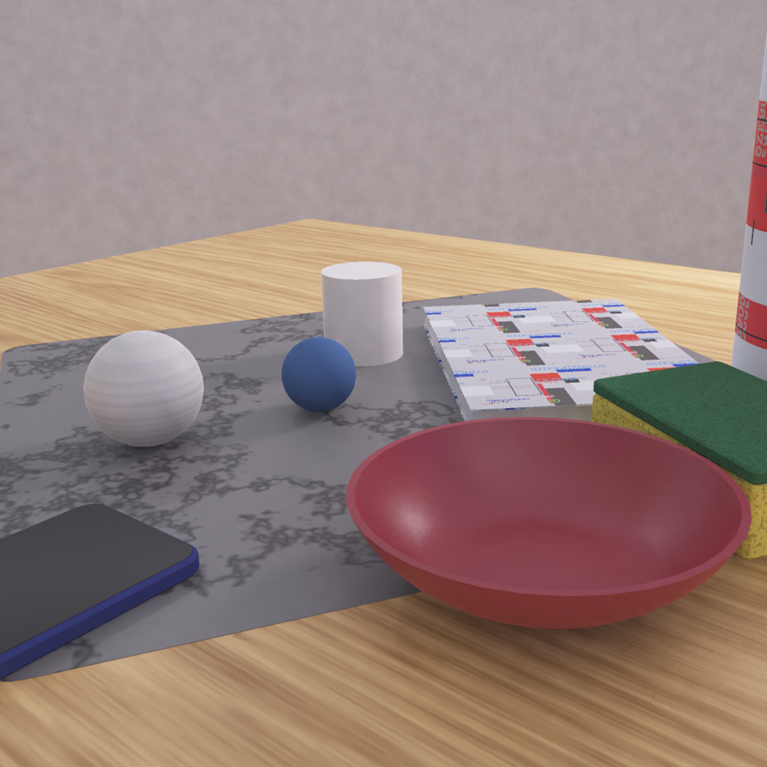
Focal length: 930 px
true width of the ball at (143,388) (inches) = 2.2
the cylinder width (real) (inches) = 1.9
the cylinder depth (from camera) (inches) = 21.9
nearer to lens (the bowl / the ball at (143,388)) = bowl
